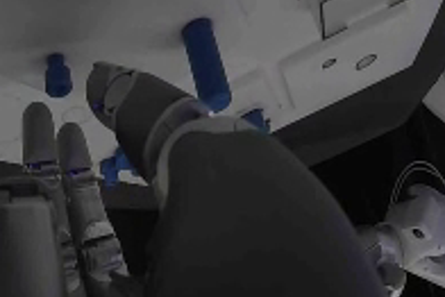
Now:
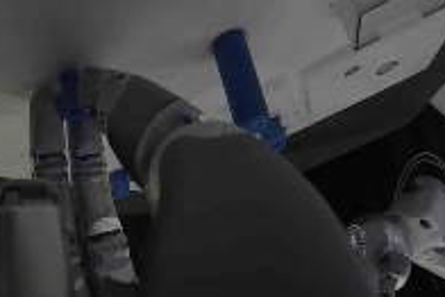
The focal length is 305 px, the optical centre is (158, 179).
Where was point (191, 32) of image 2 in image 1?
[160, 20]
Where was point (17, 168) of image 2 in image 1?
[9, 152]
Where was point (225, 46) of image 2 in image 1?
[193, 34]
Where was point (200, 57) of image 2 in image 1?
[170, 44]
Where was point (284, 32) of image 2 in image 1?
[255, 24]
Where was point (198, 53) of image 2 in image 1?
[167, 39]
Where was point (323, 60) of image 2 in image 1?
[299, 52]
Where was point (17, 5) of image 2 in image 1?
out of view
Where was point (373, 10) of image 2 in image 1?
out of view
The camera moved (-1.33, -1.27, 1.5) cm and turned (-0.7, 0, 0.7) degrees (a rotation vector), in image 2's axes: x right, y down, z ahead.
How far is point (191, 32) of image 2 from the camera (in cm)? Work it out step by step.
In image 1: (160, 20)
Lens distortion: too large to triangulate
Estimated depth ≈ 12.1 cm
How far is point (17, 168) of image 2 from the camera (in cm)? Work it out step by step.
In image 1: (9, 152)
Lens distortion: too large to triangulate
Estimated depth ≈ 21.7 cm
